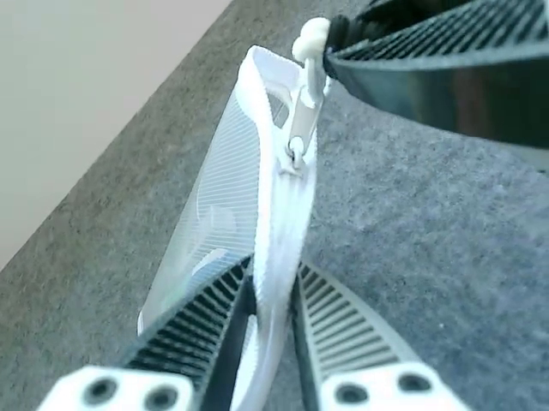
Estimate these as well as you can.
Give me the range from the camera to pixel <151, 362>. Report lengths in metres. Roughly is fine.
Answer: 0.09 metres
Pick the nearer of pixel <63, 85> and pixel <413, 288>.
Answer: pixel <413, 288>
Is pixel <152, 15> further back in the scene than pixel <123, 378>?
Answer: yes
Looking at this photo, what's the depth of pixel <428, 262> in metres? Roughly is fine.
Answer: 0.24 metres
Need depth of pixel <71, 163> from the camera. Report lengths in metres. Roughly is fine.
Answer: 0.49 metres
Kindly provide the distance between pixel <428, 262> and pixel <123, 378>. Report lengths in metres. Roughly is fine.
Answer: 0.20 metres
